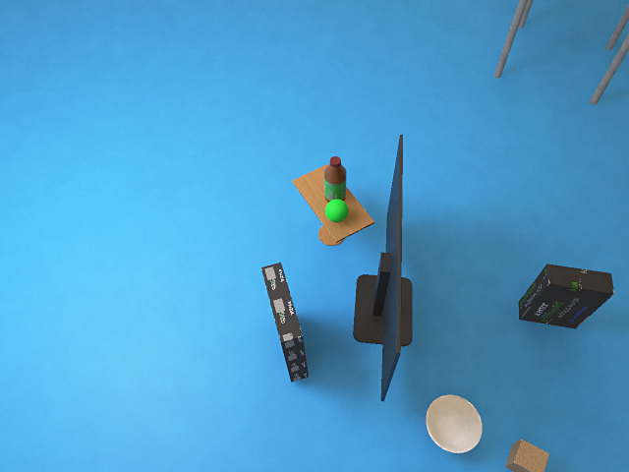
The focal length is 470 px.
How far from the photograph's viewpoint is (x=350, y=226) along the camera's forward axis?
4.465 feet

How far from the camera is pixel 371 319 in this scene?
4.566 feet

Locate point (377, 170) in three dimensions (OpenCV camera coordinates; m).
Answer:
(0.229, -0.236, 1.715)

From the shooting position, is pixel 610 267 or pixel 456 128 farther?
pixel 456 128

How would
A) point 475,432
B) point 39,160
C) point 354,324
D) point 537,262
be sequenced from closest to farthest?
point 475,432 < point 354,324 < point 537,262 < point 39,160

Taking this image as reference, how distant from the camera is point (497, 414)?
124.4cm

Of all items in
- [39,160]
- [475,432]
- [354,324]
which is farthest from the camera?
[39,160]

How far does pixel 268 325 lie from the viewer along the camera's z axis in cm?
140.1

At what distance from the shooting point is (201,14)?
2.29 meters

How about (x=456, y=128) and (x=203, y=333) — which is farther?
(x=456, y=128)

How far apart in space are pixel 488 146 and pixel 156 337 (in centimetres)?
133.2

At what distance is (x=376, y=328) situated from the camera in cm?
137.4

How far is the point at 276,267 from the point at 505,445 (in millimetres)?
736

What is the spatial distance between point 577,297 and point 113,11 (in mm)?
2368

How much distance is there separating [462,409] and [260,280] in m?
0.68

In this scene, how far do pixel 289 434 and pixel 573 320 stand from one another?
84.2cm

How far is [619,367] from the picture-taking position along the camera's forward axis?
51.20 inches

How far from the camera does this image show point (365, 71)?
202.0cm

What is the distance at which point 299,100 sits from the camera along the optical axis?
1.93 meters

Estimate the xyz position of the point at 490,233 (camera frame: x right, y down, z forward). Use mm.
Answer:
(577, -8, 1552)

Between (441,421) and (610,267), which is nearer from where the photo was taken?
(441,421)

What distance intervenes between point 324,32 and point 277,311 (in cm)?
155.4

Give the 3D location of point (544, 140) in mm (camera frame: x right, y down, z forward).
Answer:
(860, -358, 1769)
